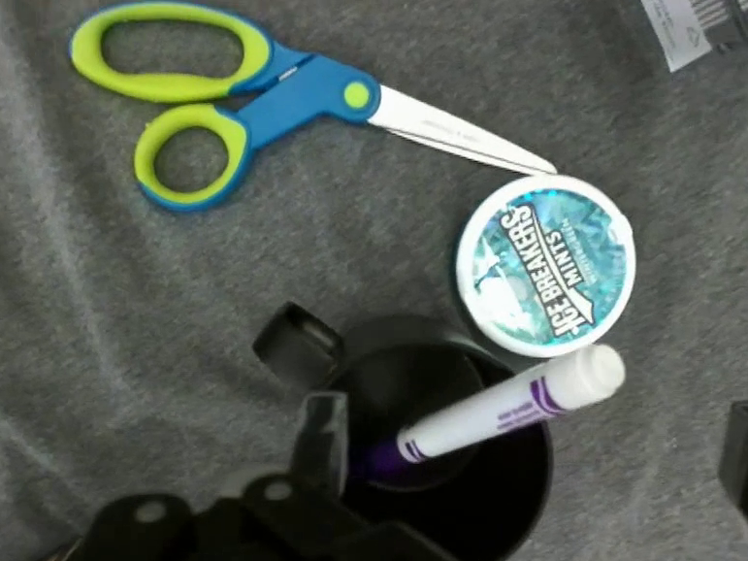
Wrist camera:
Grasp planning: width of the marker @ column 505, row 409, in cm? 1.4cm
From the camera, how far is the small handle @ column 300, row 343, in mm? 236mm
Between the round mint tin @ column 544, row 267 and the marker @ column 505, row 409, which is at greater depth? the round mint tin
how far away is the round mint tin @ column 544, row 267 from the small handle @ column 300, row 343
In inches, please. 4.8in
